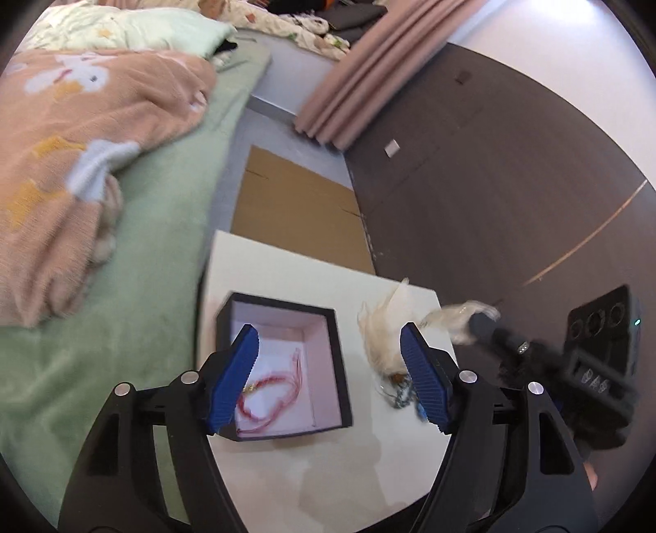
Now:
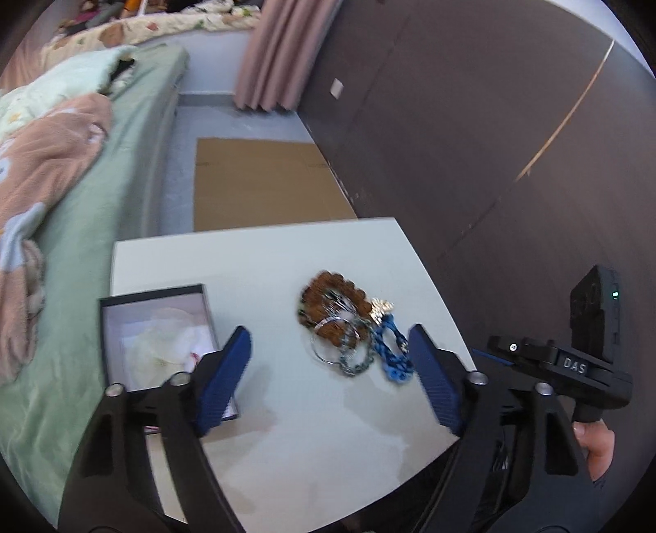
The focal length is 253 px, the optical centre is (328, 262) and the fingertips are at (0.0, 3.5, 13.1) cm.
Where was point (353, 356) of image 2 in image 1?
[400, 393]
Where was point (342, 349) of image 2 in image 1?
[399, 385]
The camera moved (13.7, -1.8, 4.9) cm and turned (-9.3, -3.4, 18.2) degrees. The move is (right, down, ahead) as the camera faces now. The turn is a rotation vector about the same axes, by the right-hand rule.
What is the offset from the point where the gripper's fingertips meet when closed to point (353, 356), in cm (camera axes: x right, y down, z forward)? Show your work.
In image 1: (400, 393)
Lens distortion: too large to triangulate
Estimated depth: about 27.7 cm
Right of the camera: about 2.9 cm
Down from the camera: about 10.8 cm
Offset = (right, down, depth) - fingertips = (2.9, 10.8, 27.7) - (0.0, 3.5, 13.1) = (2.9, 7.3, 14.6) cm
Would the fingertips close on that exact spot? no
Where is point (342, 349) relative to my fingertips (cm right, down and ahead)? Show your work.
In image 1: (399, 385)
Lens distortion: too large to triangulate
Estimated depth: about 26.1 cm
Right of the camera: about 1.5 cm
Down from the camera: about 9.3 cm
Offset = (right, down, depth) - fingertips = (1.5, 9.3, 26.1) - (0.0, 3.5, 13.1) = (1.5, 5.8, 13.0) cm
Would the fingertips close on that exact spot? no
